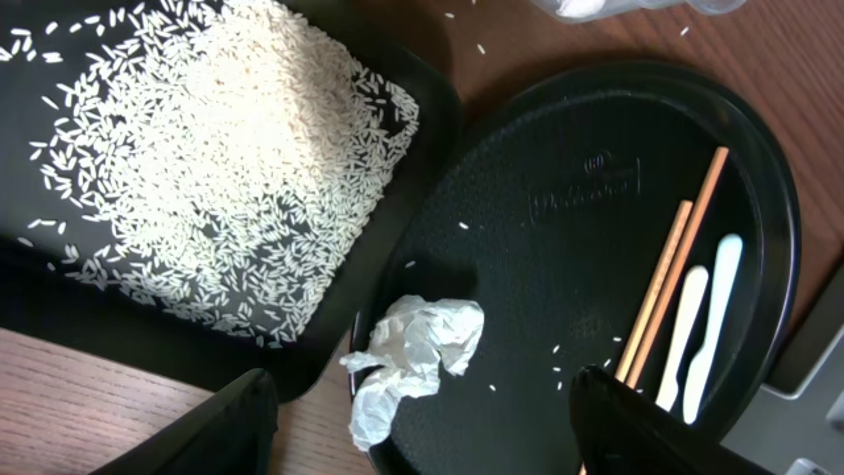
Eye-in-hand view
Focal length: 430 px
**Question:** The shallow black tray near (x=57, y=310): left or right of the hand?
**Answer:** left

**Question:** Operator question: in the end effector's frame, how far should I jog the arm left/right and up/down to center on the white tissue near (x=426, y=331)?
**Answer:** The in-plane displacement from the gripper axis to the white tissue near (x=426, y=331) amounts to 0.2 cm right and 7.9 cm down.

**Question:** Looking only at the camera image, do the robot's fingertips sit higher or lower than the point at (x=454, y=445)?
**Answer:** The robot's fingertips are higher in the camera image.

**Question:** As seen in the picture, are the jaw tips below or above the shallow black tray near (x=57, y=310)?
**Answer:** In the picture, the jaw tips are below the shallow black tray near (x=57, y=310).

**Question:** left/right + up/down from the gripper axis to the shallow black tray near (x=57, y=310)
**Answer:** It's 16.9 cm left and 4.4 cm down in the gripper's frame.

